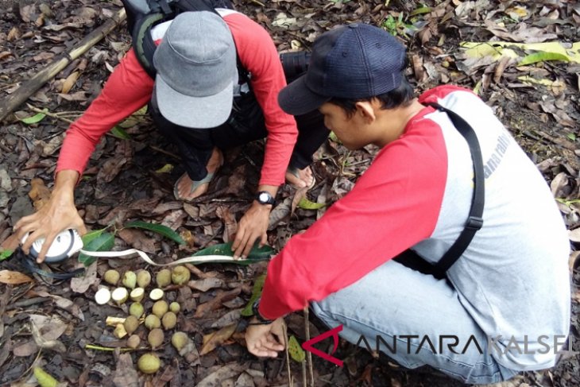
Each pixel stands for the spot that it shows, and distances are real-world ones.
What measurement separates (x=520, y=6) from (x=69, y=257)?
4050mm

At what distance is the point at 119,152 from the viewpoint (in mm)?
2811

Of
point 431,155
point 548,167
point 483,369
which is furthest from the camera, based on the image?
point 548,167

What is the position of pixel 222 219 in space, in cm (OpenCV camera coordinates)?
(-38, 15, 258)

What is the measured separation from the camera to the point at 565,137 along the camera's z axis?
3057mm

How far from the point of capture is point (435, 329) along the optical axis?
5.51 ft

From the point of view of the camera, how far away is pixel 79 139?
2191 mm

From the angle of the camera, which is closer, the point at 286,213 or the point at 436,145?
the point at 436,145

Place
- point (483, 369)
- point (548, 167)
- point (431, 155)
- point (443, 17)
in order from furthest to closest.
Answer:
point (443, 17) → point (548, 167) → point (483, 369) → point (431, 155)

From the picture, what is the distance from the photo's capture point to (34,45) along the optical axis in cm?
345

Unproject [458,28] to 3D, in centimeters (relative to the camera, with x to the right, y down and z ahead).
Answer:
(135, -133, 371)

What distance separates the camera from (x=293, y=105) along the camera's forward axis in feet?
5.62

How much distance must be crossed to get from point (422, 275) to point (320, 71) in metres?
0.87

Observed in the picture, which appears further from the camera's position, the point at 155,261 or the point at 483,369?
the point at 155,261

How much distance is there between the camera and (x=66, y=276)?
2.22 metres

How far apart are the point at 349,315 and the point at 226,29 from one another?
1240 mm

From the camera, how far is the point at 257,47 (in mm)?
2121

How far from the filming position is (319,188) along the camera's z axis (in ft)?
9.16

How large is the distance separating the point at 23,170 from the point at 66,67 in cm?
93

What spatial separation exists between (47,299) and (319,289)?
1.46 metres

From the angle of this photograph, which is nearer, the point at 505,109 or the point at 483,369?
the point at 483,369

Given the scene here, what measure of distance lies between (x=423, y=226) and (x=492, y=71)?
8.01 feet

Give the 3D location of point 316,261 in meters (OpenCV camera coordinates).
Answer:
(0.08, 0.21, 1.45)
